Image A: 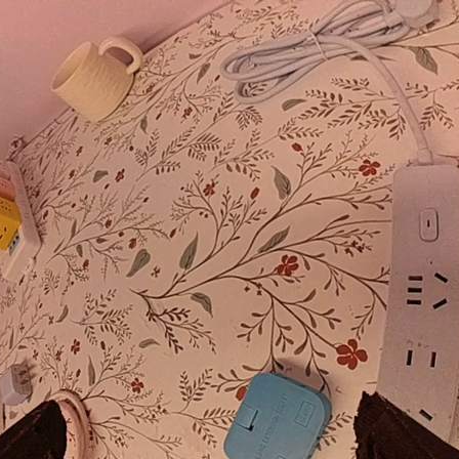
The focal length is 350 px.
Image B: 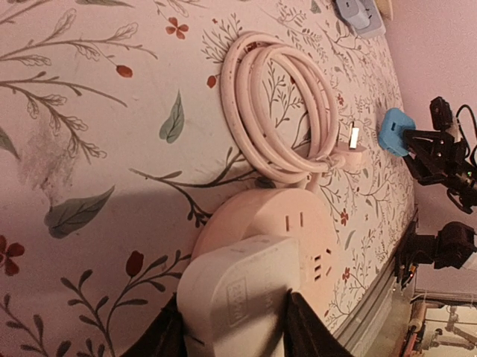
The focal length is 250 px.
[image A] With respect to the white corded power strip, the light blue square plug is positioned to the left in the frame.
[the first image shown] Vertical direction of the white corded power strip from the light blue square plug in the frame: up
